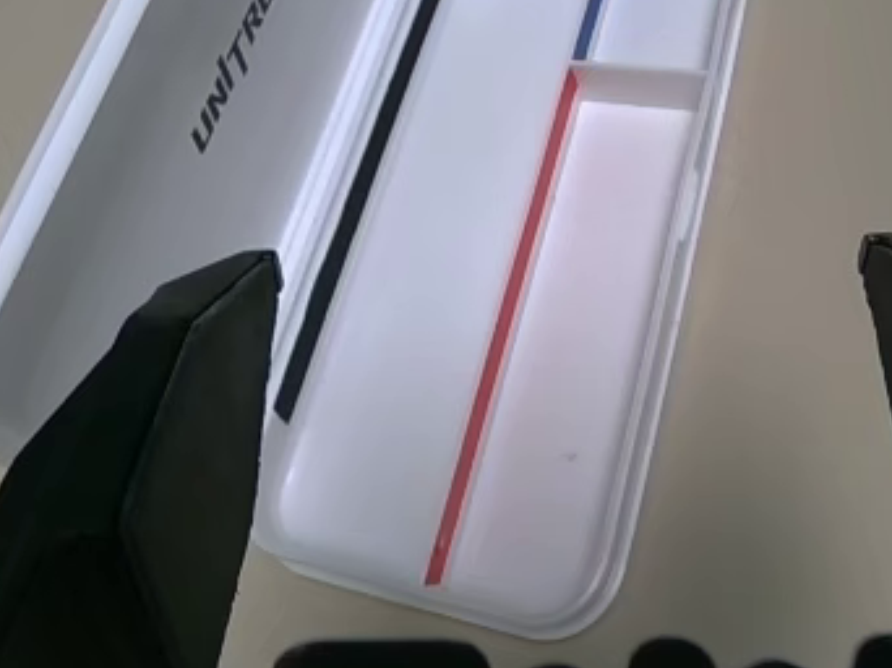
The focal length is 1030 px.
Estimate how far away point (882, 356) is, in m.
0.12
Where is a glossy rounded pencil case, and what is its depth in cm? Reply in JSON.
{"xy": [543, 264], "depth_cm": 25.4}
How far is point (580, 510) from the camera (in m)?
0.23
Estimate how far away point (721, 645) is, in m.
0.21
